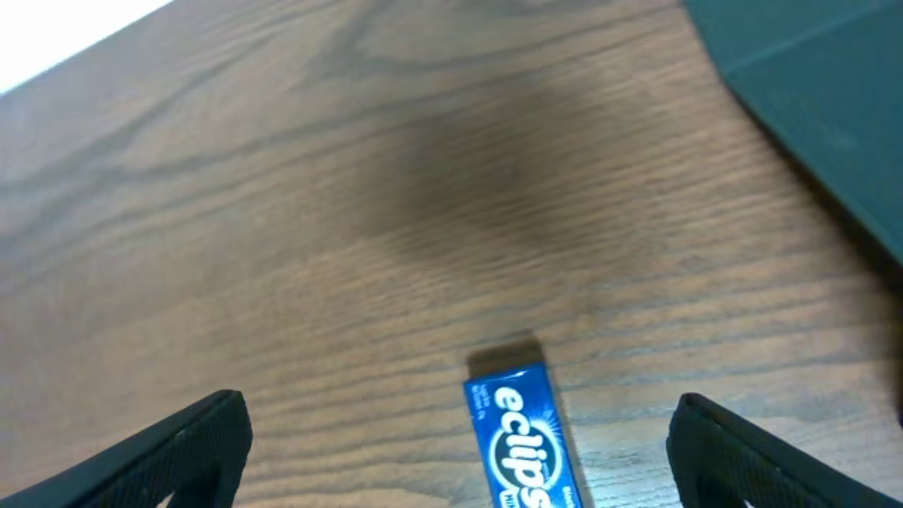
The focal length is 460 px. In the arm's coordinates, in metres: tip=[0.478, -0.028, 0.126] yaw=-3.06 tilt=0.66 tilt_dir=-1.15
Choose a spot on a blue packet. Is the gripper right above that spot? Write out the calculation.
Blue packet: at (510, 395)
Spot straight below the gripper: (515, 370)
Offset right in the image ≈ -0.003 m
Offset up in the image ≈ -0.011 m
Image right, in the arm's axes = (cos(yaw), sin(yaw)) = (cos(-3.06), sin(-3.06)) = (-0.997, -0.082)
Image up, in the arm's axes = (-sin(yaw), cos(yaw)) = (0.082, -0.997)
Move = offset right × image right + offset up × image up = -0.003 × (-0.997, -0.082) + (-0.011) × (0.082, -0.997) = (0.002, 0.011) m
Target = tip + move = (0.478, -0.028) + (0.002, 0.011) = (0.480, -0.017) m
Length of the move = √(0.002² + 0.011²) = 0.011 m
Lined up (within 0.02 m)? 0.011 < 0.02, so yes
